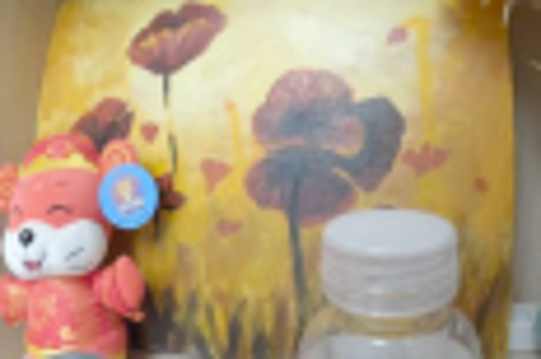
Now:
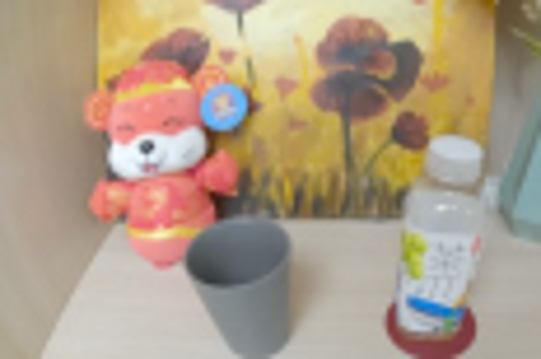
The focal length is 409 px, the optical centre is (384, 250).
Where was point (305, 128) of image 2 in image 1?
[239, 232]
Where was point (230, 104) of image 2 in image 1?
[136, 194]
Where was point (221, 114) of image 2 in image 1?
[125, 206]
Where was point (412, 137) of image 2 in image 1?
hidden
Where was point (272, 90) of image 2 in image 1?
[198, 178]
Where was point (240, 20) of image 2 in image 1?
[166, 85]
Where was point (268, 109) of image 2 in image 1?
[192, 205]
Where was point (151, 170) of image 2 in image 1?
[34, 269]
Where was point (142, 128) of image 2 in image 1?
[28, 213]
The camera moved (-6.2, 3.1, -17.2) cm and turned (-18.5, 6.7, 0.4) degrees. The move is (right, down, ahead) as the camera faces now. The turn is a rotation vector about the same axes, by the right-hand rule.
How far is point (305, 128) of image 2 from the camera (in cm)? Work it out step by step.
Match in image 1: (239, 232)
Lens distortion: too large to triangulate
Estimated depth: about 45.3 cm
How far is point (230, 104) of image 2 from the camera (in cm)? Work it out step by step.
Match in image 1: (136, 194)
Lens distortion: too large to triangulate
Estimated depth: about 39.7 cm
